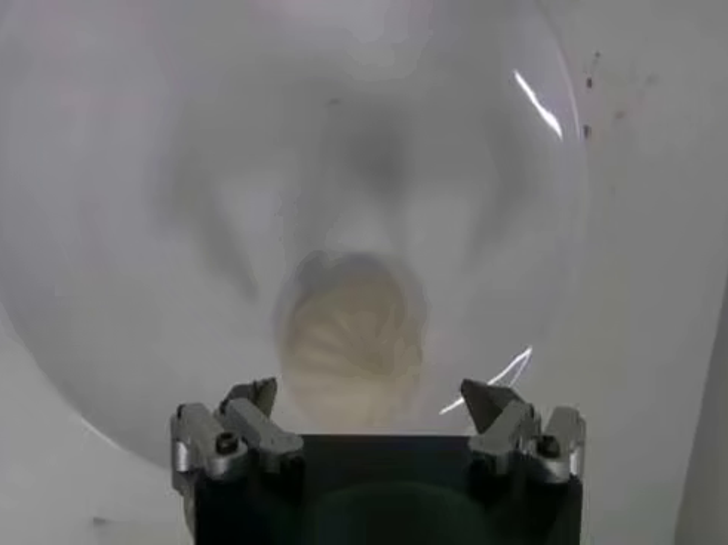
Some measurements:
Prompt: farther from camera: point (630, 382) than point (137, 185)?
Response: Yes.

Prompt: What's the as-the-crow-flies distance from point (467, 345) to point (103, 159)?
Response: Around 23.5 centimeters.

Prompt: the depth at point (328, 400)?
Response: Around 29.1 centimeters.

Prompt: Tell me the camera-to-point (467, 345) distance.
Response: Around 31.3 centimeters.

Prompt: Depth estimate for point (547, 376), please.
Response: Around 33.7 centimeters.

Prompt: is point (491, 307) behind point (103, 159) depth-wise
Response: Yes.

